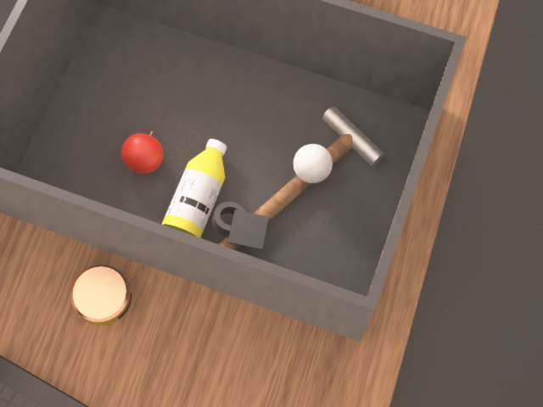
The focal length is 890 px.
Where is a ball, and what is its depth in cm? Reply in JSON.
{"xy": [312, 164], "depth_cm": 128.7}
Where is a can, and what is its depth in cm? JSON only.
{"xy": [101, 295], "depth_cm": 127.9}
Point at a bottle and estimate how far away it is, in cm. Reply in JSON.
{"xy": [198, 191], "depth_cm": 129.9}
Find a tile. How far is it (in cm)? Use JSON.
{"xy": [248, 229], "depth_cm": 128.6}
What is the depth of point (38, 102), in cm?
137.4
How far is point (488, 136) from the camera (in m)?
2.102
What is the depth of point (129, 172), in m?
1.375
